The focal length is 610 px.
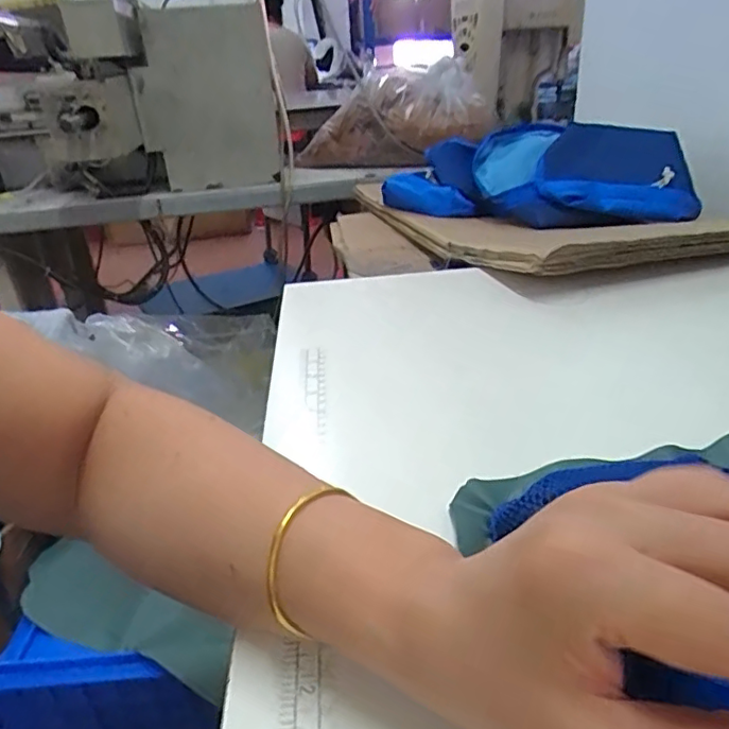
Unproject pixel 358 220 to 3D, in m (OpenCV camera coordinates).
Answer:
(-0.011, -0.255, 1.073)

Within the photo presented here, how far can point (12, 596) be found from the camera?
0.661 metres

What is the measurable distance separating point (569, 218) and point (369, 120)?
569mm

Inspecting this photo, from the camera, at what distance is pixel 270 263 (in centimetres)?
262.0

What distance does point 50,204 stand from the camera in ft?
3.934

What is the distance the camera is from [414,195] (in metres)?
0.960

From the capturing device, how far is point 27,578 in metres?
0.666

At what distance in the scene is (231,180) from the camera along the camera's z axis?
119.0 cm

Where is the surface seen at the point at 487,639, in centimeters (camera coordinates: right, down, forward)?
(3.6, 8.1, 17.8)

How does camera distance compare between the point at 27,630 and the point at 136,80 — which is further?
the point at 136,80

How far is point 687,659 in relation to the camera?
5.86 inches

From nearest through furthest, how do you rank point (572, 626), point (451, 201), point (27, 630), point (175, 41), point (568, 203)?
1. point (572, 626)
2. point (27, 630)
3. point (568, 203)
4. point (451, 201)
5. point (175, 41)

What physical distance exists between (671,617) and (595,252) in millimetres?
483

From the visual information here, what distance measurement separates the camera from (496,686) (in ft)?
0.579

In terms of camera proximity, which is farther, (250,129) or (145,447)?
(250,129)

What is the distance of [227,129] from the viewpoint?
116.7 cm

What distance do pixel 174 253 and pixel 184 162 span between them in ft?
0.942

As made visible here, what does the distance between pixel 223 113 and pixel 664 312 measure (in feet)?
2.955

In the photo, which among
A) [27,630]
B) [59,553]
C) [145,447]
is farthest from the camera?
[59,553]

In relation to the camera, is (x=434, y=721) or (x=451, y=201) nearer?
(x=434, y=721)

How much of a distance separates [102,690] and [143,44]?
1.026 m

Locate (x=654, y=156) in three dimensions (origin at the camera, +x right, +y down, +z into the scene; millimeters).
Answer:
(413, -297, 860)

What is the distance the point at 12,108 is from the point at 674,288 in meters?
1.538
